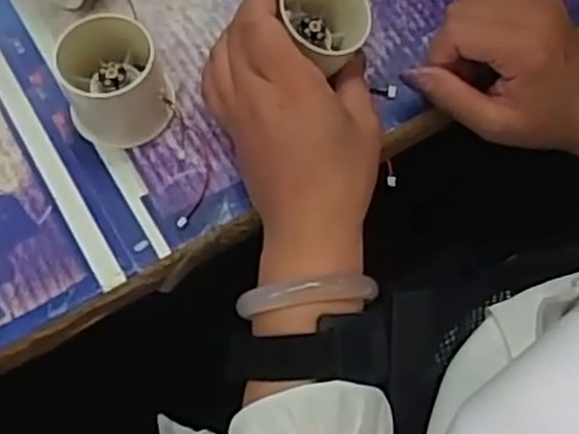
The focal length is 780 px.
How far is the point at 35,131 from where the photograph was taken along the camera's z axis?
445mm

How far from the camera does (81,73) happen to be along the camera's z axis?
0.435 meters

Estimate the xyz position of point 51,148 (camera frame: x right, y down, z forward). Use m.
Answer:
(-0.131, -0.038, 0.440)

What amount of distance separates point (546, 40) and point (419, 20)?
8.7cm

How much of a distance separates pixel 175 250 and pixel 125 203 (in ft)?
0.125

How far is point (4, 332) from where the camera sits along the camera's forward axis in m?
0.399

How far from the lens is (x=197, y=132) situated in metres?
0.438

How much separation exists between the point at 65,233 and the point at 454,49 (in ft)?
0.746

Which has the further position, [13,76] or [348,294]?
[13,76]

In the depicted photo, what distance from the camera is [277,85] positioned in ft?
1.228

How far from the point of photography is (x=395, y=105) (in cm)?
44.1

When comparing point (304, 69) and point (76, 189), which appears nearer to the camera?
point (304, 69)

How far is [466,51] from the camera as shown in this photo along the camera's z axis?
1.335 feet

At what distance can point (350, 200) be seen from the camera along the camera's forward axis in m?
0.382

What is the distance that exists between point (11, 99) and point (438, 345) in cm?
28.7

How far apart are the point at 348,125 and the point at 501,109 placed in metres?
0.095

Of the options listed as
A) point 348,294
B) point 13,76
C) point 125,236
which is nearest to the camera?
point 348,294

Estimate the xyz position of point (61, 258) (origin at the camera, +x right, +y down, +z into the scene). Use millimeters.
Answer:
(-116, 21, 412)

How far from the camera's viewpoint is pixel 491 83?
42.5 cm

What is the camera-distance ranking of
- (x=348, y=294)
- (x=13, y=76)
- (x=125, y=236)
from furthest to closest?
(x=13, y=76) > (x=125, y=236) > (x=348, y=294)

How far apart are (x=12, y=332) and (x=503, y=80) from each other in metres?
0.283

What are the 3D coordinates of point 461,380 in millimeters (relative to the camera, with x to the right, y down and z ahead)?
(89, 85, 405)

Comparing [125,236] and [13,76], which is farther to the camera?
[13,76]
